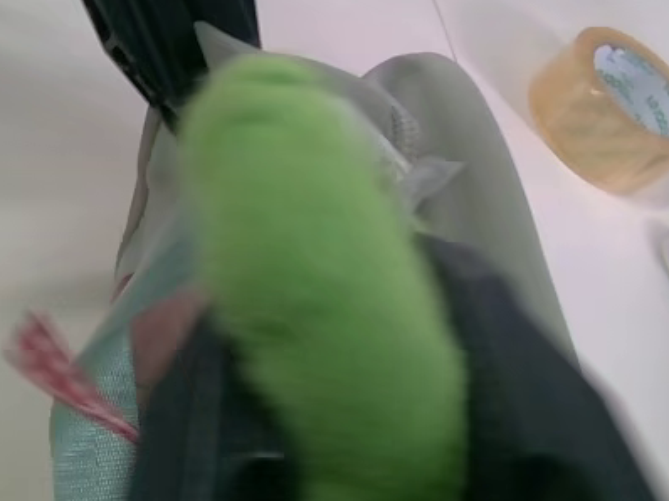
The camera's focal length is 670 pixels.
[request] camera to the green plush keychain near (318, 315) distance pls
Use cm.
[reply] 6.0
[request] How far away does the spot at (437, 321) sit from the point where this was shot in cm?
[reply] 6.6
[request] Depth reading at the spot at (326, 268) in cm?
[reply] 6.0
